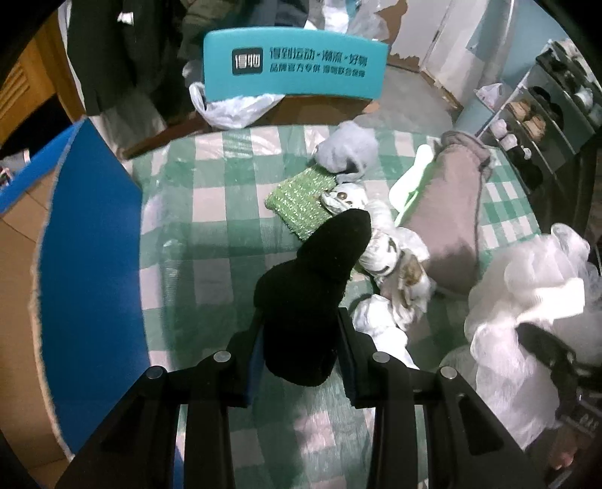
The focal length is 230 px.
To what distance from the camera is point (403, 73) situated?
1112 mm

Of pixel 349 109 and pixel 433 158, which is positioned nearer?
pixel 433 158

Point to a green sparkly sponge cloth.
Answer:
[301,196]

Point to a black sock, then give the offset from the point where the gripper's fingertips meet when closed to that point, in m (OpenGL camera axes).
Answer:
[312, 286], offset (0.005, 0.022, 0.041)

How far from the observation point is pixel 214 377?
65mm

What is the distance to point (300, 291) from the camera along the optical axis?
0.294 ft

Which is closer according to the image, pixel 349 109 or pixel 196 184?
pixel 196 184

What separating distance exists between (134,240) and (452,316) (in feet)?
1.059

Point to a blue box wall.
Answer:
(90, 263)

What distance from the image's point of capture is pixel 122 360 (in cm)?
10.5

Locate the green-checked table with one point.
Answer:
(211, 241)

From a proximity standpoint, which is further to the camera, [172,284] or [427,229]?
[427,229]

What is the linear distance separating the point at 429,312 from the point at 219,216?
221mm

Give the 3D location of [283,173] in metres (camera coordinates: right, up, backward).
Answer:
(-0.016, 0.079, -0.217)

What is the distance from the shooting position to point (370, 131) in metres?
0.238

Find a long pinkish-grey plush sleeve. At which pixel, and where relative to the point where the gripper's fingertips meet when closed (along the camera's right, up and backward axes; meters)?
[452,211], offset (0.161, 0.079, -0.071)

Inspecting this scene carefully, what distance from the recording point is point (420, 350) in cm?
18.6

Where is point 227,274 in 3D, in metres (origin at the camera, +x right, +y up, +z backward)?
(-0.058, -0.017, -0.176)

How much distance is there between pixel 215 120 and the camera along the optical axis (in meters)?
0.338

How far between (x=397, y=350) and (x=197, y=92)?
1.518 feet

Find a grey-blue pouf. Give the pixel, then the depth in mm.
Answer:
(346, 151), 176 mm

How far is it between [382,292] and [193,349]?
0.157 metres

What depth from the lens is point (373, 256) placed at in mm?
161
